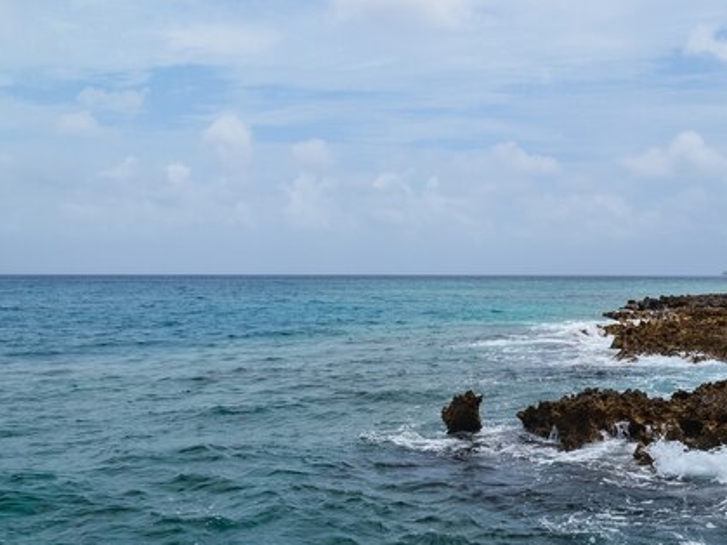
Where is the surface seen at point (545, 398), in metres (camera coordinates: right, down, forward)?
(5.66, 3.91, 25.74)

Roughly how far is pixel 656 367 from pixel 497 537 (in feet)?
70.5

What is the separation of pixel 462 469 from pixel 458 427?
343 centimetres

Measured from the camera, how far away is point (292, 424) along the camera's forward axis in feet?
74.7

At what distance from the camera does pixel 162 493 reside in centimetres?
1593

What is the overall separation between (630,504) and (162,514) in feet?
26.4

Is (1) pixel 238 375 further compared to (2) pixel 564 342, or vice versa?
(2) pixel 564 342

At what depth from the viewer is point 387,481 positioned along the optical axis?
16.4m

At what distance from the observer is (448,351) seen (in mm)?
41367

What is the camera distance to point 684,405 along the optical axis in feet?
63.5

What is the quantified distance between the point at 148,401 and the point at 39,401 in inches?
134

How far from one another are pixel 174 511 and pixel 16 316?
60.4m

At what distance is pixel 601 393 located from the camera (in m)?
21.5

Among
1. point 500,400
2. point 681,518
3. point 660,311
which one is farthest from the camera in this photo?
point 660,311

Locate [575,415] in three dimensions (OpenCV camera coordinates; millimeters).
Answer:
(4839, 3275, 18918)

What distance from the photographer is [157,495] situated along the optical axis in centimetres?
1581

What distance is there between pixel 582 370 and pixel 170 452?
18.0m

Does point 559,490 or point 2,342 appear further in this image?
point 2,342

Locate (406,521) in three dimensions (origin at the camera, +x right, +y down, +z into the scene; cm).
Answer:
(71, 408, 1370)

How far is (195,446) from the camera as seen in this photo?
19.9m

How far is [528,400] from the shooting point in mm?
25640

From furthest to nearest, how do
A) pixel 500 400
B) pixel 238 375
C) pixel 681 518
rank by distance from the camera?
1. pixel 238 375
2. pixel 500 400
3. pixel 681 518
